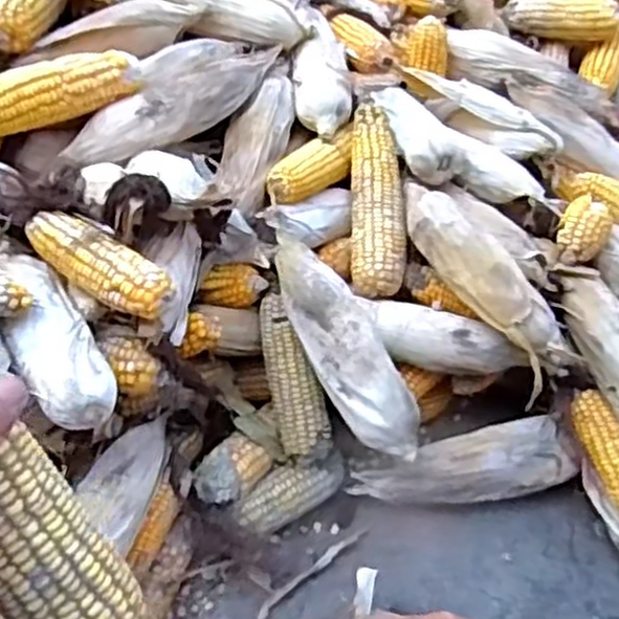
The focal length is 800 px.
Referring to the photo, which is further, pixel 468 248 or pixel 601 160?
pixel 601 160

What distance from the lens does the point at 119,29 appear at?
76.0 cm

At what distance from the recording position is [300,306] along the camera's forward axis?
0.698m

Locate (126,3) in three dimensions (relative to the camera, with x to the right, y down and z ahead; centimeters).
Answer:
(-17.9, -29.9, 77.0)

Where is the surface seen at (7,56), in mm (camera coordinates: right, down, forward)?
(-294, -248, 778)

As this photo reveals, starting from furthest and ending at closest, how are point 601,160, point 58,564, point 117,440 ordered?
point 601,160 → point 117,440 → point 58,564

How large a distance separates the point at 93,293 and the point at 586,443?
46.5cm

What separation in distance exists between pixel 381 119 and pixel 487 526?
0.412 metres

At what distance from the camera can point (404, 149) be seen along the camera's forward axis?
0.775 m

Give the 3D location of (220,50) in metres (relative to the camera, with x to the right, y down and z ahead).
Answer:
(-0.090, -0.263, 0.798)

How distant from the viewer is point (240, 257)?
2.413 ft

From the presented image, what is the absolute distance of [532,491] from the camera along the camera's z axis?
2.489 feet

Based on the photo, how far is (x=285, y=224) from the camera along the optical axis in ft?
2.455

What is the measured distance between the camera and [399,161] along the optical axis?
30.60 inches

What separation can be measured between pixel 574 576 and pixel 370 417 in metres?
0.255

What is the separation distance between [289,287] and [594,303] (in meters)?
0.282

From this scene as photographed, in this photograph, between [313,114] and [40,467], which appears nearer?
[40,467]

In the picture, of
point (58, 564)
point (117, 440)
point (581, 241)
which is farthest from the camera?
point (581, 241)

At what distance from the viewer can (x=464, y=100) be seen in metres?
0.805

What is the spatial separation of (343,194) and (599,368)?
0.298 metres

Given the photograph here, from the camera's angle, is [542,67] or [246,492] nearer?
[246,492]

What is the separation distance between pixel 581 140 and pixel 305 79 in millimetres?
307

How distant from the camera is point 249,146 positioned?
30.58 inches
